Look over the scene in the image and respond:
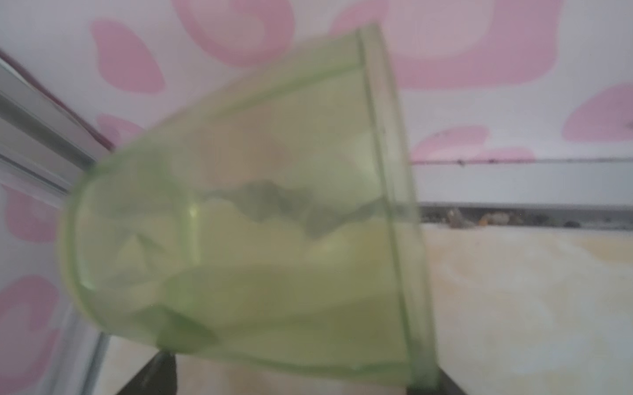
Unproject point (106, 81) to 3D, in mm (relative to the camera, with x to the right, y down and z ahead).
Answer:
(-98, -51, 128)

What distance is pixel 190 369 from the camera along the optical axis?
0.105 meters

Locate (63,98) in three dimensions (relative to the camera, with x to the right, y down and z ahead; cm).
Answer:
(-13.1, -4.8, 14.1)

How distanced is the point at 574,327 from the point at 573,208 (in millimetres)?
40

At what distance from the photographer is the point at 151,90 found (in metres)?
0.131

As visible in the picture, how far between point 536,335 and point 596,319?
0.017 m

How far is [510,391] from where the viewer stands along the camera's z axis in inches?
3.62

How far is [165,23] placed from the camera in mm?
102

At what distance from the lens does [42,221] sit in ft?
0.542

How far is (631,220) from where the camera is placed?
0.109 metres

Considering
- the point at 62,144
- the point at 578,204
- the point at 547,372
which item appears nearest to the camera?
the point at 547,372

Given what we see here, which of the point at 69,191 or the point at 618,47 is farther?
the point at 69,191

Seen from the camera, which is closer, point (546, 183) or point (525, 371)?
point (525, 371)

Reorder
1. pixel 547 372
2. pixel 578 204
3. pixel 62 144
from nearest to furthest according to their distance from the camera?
pixel 547 372, pixel 578 204, pixel 62 144

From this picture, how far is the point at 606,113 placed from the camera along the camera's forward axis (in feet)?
0.408

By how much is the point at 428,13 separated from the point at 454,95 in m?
0.037

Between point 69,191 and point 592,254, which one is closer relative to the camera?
point 592,254

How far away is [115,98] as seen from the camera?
5.43 inches

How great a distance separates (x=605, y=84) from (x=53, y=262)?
284mm

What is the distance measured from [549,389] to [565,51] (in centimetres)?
9.7

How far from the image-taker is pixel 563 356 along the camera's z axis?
94 millimetres

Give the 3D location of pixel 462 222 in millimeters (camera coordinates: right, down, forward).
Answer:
(54, 9, 116)

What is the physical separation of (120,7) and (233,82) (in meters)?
0.045
